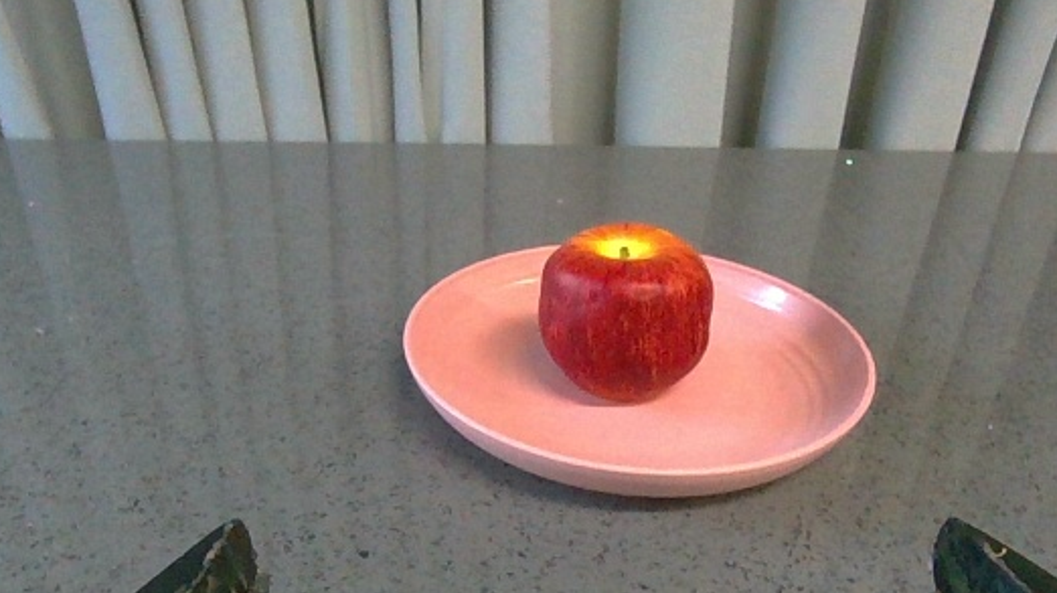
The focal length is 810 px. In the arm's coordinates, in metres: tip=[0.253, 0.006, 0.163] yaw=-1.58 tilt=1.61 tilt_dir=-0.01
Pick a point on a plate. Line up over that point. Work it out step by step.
Plate: at (784, 397)
Where the gripper would land: below the image
Error right in the image ≈ 0.112 m
Error up in the image ≈ 0.217 m
Image right, in the arm's axes = (cos(yaw), sin(yaw)) = (cos(-1.58), sin(-1.58)) = (-0.009, -1.000)
Image up, in the arm's axes = (-sin(yaw), cos(yaw)) = (1.000, -0.009)
Move = error right · image right + error up · image up = 0.112 · (-0.009, -1.000) + 0.217 · (1.000, -0.009) = (0.216, -0.114) m
New position = tip + move = (0.253, 0.006) + (0.216, -0.114) = (0.469, -0.108) m
Length of the move = √(0.216² + (-0.114)²) = 0.244 m
Lined up before the move (within 0.02 m)? 0.244 ≥ 0.02, so no
